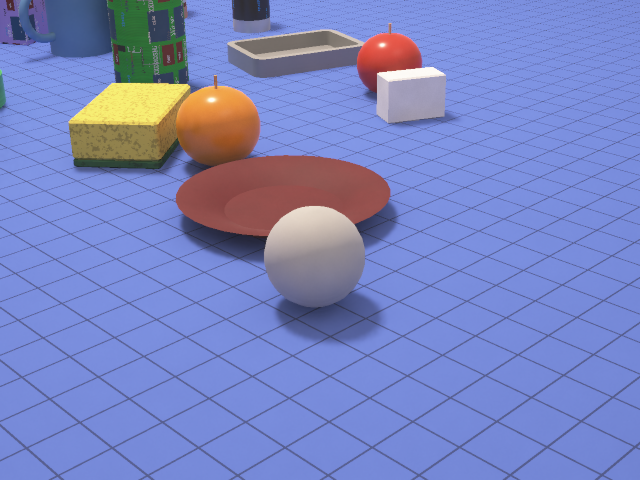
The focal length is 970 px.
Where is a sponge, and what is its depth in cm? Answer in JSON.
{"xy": [128, 126], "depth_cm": 74.3}
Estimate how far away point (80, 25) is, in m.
1.07
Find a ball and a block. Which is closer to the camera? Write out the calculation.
Ball: pixel (314, 256), depth ≈ 51.6 cm
Block: pixel (411, 95), depth ≈ 84.4 cm
Comparison: 51.6 < 84.4
Closer: ball
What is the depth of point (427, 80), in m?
0.84
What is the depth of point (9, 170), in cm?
75.9
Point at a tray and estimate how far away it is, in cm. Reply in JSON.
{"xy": [292, 46], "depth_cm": 108.5}
